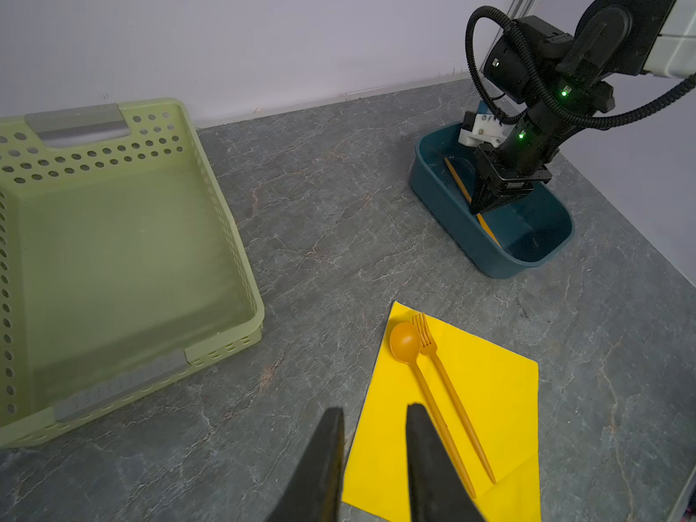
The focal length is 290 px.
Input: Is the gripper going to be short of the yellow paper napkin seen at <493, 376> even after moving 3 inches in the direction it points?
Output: Yep
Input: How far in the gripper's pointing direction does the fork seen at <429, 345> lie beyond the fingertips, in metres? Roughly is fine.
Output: Approximately 0.22 metres
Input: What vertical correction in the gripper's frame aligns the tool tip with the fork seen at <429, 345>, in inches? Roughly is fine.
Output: Down 6 inches
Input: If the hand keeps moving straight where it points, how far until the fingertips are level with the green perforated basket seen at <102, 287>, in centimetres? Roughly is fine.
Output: Approximately 21 centimetres
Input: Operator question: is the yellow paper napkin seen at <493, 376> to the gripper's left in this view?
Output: Nope
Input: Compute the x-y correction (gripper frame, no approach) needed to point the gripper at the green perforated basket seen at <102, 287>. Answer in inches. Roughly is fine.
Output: Left 11 inches and down 3 inches
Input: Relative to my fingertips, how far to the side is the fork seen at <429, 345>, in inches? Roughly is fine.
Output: Right 3 inches
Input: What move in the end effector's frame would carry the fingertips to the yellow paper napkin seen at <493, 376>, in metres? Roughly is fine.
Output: Right 0.16 metres, down 0.20 metres and forward 0.20 metres
